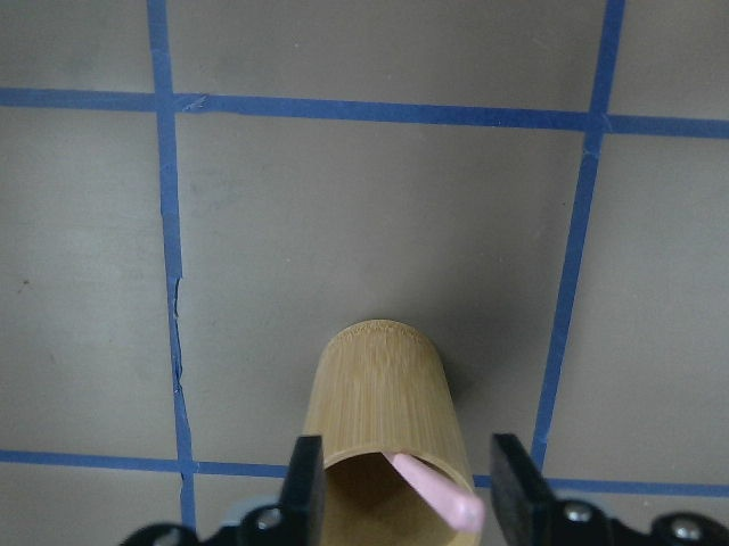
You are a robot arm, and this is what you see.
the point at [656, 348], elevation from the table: 0.0 in
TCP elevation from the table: 6.5 in
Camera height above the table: 11.8 in
